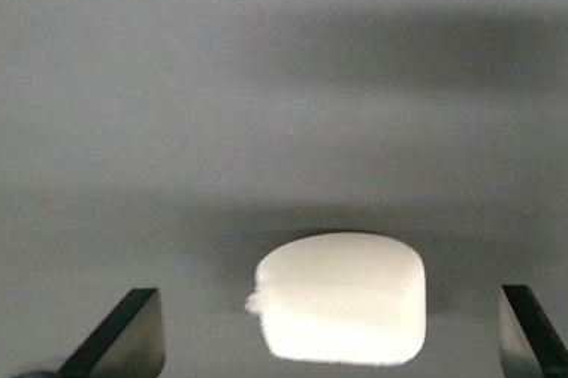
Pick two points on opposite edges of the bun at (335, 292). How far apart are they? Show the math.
Physical size ≈ 4.7 cm
Endpoints: (335, 233), (335, 362)
Size in pixels = 362 − 233 = 129 px
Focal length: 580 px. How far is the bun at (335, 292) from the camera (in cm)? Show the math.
Depth = focal length × physical size / size in pixels = 580 × 4.7 / 129 = 21.1 cm
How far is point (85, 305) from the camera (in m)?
0.247
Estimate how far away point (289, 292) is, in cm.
20.8
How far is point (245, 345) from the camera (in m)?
0.253
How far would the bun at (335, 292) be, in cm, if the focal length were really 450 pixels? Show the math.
Depth = focal length × physical size / size in pixels = 450 × 4.7 / 129 = 16.4 cm
